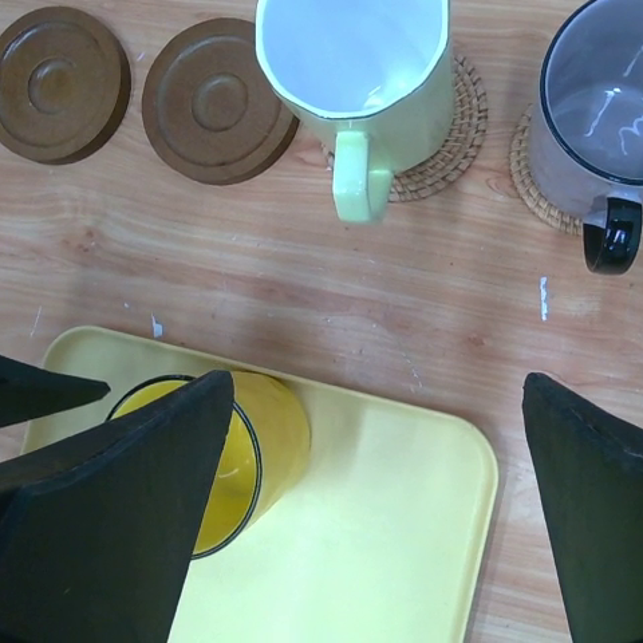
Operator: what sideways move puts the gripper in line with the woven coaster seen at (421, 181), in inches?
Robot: Right 0.8 inches.
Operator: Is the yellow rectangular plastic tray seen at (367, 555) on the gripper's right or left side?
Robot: Left.
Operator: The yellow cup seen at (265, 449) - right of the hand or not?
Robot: No.
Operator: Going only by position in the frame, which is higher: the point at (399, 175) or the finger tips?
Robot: The point at (399, 175).
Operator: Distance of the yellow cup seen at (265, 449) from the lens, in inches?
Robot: About 10.0 inches.
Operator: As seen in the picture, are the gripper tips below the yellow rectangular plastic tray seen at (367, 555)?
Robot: No.
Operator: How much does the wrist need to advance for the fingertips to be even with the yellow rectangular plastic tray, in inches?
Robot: About 0.5 inches.
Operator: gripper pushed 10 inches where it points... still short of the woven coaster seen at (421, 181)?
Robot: No.
